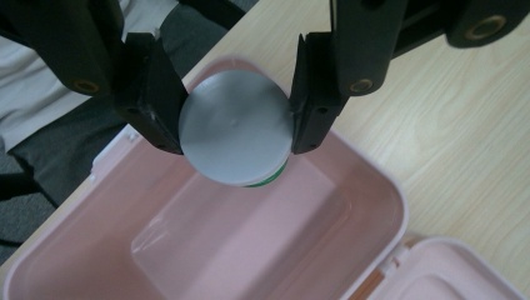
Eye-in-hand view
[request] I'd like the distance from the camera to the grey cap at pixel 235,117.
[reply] 9.3 centimeters or so.
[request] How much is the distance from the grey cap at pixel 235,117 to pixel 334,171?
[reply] Looks like 19.1 centimeters.
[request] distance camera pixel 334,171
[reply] Estimated at 26.5 centimeters.
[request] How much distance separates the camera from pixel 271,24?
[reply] Approximately 32.3 centimeters.
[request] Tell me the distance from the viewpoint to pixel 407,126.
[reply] About 28.5 centimeters from the camera.
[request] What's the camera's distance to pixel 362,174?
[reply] 18.8 centimeters or so.
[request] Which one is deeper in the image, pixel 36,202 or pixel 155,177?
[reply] Pixel 36,202 is the more distant one.
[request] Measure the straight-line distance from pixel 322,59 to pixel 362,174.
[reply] Approximately 12.9 centimeters.
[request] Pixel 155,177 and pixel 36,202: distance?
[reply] That's roughly 112.3 centimeters.
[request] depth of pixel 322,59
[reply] Roughly 7.7 centimeters.
